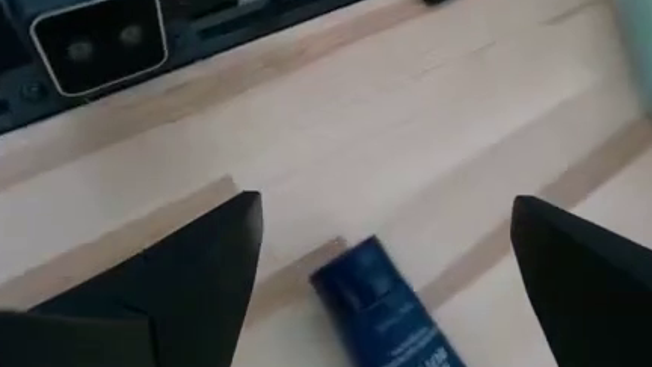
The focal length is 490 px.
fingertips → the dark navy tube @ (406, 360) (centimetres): 7.7
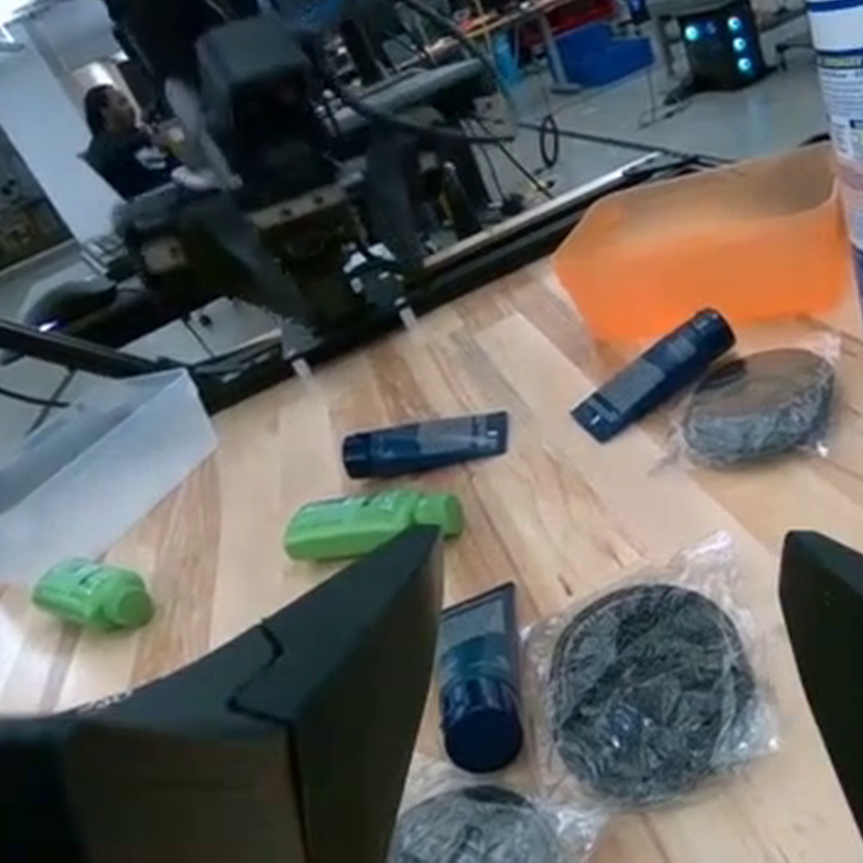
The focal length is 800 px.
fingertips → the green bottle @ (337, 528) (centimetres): 34.8
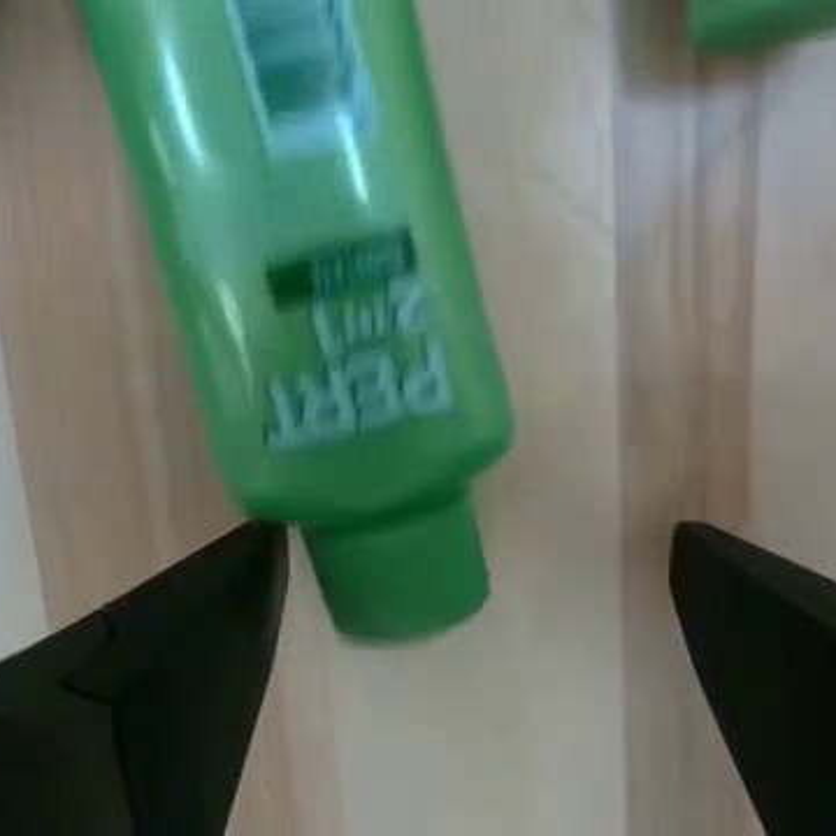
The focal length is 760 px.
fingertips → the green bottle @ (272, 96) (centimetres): 6.6
